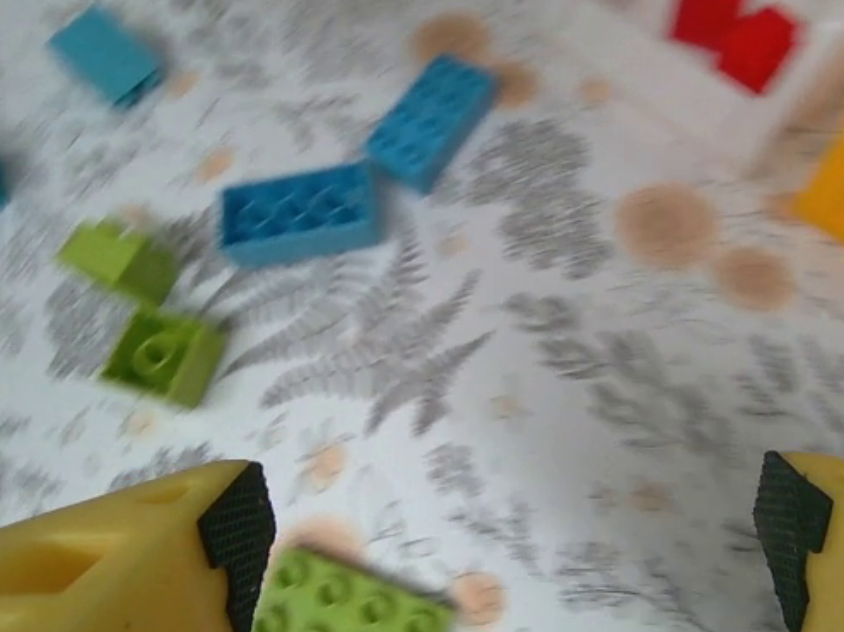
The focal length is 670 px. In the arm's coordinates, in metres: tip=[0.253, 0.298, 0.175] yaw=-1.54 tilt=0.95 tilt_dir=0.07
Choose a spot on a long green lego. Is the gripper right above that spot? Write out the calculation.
Long green lego: pixel (347, 602)
Where the gripper would land: (541, 559)
Error right in the image ≈ -0.065 m
Error up in the image ≈ -0.012 m
Image right, in the arm's axes = (cos(yaw), sin(yaw)) = (cos(-1.54), sin(-1.54)) = (0.031, -1.000)
Image up, in the arm's axes = (-sin(yaw), cos(yaw)) = (1.000, 0.031)
Move = error right × image right + error up × image up = -0.065 × (0.031, -1.000) + (-0.012) × (1.000, 0.031) = (-0.014, 0.065) m
New position = tip + move = (0.253, 0.298) + (-0.014, 0.065) = (0.239, 0.363) m
Length of the move = √((-0.014)² + 0.065²) = 0.066 m
Lined up (within 0.02 m)? 0.066 ≥ 0.02, so no
